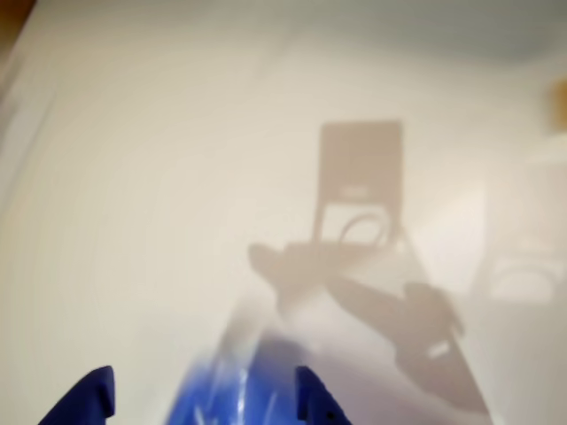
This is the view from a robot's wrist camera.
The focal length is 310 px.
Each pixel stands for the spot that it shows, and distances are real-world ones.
Prompt: Any idea how far pixel x=529, y=24 is from pixel x=492, y=33?
Response: About 2.1 centimeters apart.

Prompt: Estimate how far from the lens pixel x=126, y=287 is.
Response: 23.1 centimeters from the camera.

Prompt: Roughly how far is pixel x=221, y=57 from pixel x=236, y=27 in the actual scene?
Response: Roughly 2.4 centimeters in a straight line.

Prompt: When you look at this photo, can you tell me which of the two, pixel x=96, y=50 or pixel x=492, y=33, is positioned farther away from the camera that took it?
Response: Pixel x=96, y=50 is further.

Prompt: What's the z-distance of pixel x=529, y=24 from the camera?
Response: Roughly 17.5 centimeters from the viewpoint.

Prompt: what depth is pixel x=236, y=27 at
Response: I'd estimate 23.0 centimeters.

Prompt: So which is further, pixel x=62, y=131 or pixel x=221, y=57?
Response: Pixel x=62, y=131 is further away.

